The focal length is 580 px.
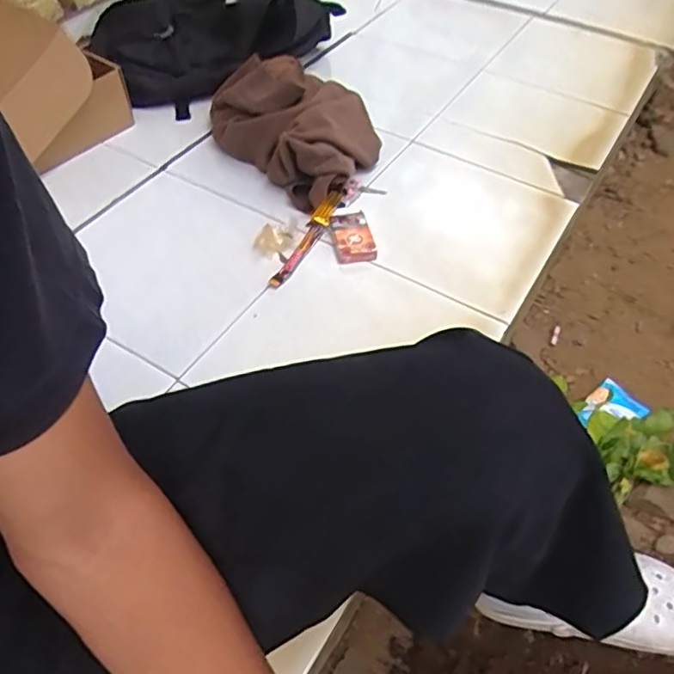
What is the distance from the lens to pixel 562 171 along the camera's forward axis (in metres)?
1.02

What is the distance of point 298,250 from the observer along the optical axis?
812 millimetres

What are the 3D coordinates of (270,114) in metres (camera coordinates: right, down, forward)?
(-0.097, -0.324, 0.849)

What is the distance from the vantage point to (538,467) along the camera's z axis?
296mm

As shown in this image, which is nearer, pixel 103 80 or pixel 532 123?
pixel 103 80

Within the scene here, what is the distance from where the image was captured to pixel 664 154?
135.6 cm

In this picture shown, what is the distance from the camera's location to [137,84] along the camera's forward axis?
3.490 ft

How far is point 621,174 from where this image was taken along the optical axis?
1.28 meters

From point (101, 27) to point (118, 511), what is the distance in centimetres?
111.7

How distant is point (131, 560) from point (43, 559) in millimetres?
40

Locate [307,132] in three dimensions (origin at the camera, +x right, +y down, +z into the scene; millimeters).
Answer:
(-44, -303, 862)

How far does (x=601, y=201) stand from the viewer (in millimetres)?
1211

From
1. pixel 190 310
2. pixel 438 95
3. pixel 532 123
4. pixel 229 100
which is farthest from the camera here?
pixel 438 95

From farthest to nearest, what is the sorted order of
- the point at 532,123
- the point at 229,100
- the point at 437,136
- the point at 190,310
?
1. the point at 532,123
2. the point at 437,136
3. the point at 229,100
4. the point at 190,310

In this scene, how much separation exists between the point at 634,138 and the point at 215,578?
4.691ft

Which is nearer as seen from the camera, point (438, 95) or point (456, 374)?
point (456, 374)

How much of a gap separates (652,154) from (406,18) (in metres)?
0.66

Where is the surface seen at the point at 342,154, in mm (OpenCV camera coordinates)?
(8, -272, 867)

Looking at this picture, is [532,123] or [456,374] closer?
[456,374]

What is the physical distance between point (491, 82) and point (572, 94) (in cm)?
19.4

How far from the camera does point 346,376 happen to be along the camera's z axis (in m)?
0.33

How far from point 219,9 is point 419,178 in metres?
0.50

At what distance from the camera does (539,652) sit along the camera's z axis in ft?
2.27
